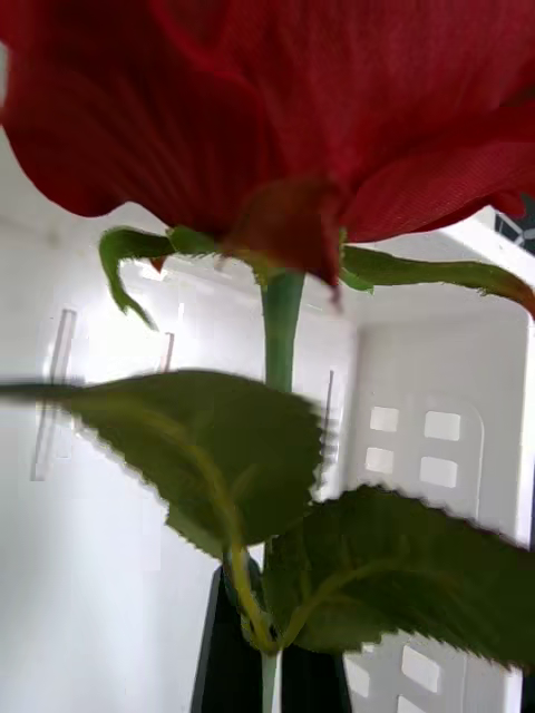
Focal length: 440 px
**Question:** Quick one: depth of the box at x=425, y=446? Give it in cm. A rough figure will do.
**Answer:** 24cm

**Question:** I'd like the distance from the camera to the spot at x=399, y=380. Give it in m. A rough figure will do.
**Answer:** 0.26m

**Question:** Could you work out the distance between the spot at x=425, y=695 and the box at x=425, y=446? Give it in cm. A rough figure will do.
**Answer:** 12cm

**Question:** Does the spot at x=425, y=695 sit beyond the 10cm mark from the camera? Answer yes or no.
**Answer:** yes

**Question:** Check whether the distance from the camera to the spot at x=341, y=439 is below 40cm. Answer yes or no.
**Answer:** yes

